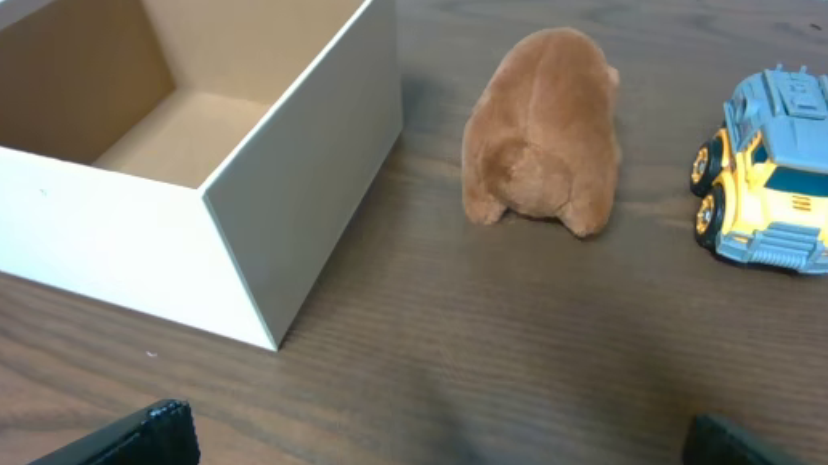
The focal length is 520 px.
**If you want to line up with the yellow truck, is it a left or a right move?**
To line up with the yellow truck, the gripper must shift right.

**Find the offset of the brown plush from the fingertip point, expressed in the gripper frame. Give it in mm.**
Relative to the jaws and in their own frame, the brown plush is 50 millimetres right, 13 millimetres up and 178 millimetres forward.

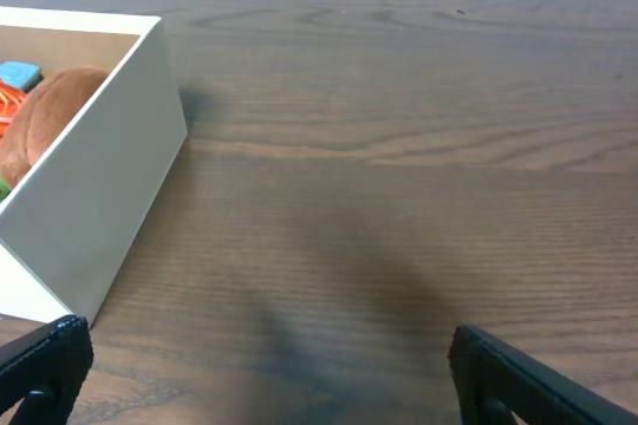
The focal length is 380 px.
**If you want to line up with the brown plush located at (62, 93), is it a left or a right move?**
To line up with the brown plush, the gripper must shift left.

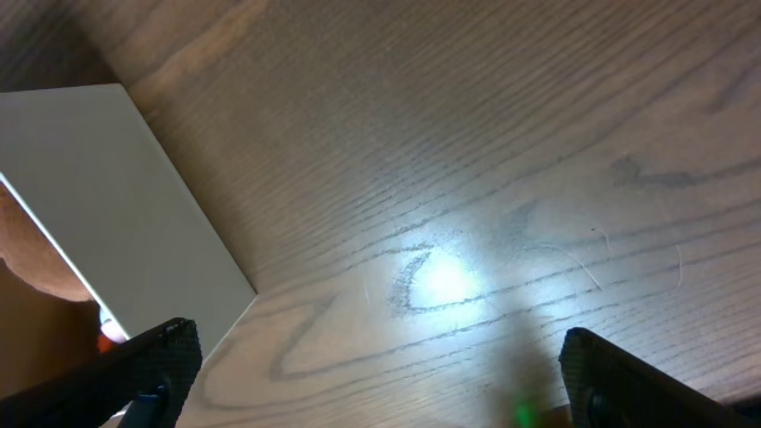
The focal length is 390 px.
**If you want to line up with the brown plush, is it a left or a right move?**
To line up with the brown plush, the gripper must shift left.

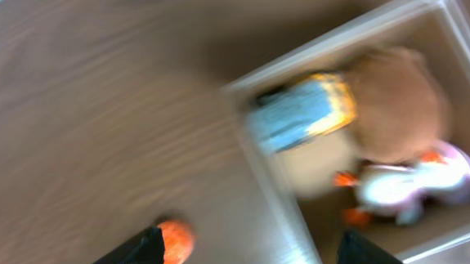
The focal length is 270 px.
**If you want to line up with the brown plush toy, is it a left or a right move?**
To line up with the brown plush toy, the gripper must shift right.

